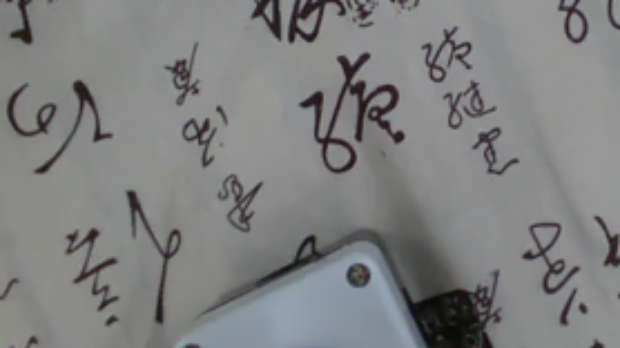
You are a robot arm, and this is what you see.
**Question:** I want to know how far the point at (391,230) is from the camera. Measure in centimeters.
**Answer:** 38.5 centimeters.

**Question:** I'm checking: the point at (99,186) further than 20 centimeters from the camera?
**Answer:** yes

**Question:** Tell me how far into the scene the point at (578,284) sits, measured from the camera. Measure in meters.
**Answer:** The point at (578,284) sits about 0.378 meters away.

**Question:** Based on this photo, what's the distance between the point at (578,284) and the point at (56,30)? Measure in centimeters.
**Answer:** Just about 22.0 centimeters.

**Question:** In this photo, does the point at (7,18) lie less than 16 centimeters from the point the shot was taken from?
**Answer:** no

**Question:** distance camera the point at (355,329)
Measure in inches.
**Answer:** Somewhere near 12.6 inches.

